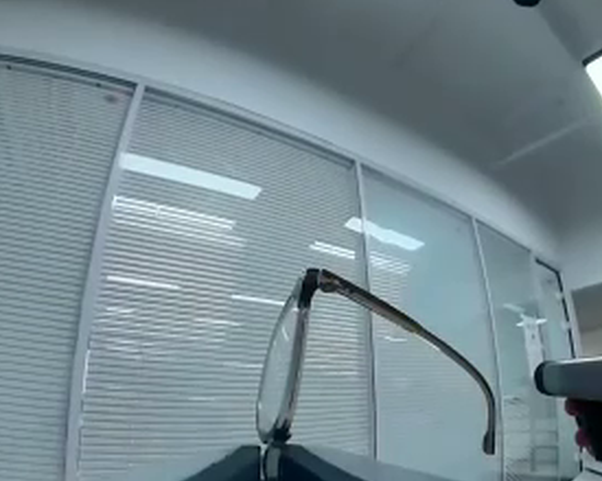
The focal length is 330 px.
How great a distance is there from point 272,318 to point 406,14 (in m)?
2.149

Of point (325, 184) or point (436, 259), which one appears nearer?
point (325, 184)

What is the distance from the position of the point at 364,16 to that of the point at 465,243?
1643 mm

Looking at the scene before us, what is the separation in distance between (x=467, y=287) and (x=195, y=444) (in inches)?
65.74

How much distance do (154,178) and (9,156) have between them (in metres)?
0.485

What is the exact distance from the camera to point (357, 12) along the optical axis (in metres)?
2.043

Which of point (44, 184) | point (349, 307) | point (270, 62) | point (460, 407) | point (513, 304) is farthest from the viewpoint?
point (513, 304)

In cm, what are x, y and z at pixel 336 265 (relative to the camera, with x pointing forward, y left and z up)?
(135.1, -14.4, -10.2)

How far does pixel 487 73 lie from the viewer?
7.619ft

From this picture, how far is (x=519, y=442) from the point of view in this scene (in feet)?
5.472

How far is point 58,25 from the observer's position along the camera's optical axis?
1054mm

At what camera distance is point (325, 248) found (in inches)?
53.45

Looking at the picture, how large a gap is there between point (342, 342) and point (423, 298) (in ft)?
1.887

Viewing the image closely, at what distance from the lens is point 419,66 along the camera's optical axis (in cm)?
237.9

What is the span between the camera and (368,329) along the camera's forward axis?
1318 mm

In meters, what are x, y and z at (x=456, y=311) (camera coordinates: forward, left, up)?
(1.697, -0.849, -0.369)

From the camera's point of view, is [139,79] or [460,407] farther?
[460,407]

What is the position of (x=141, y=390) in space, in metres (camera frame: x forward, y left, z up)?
(0.810, 0.453, -0.422)

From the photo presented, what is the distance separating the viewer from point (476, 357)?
166.2 cm

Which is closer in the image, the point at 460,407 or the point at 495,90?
the point at 460,407

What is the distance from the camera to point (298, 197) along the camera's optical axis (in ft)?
4.536

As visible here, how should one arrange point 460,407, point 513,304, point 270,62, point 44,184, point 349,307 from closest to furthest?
point 44,184 < point 349,307 < point 460,407 < point 270,62 < point 513,304

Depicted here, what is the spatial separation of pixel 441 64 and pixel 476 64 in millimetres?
418
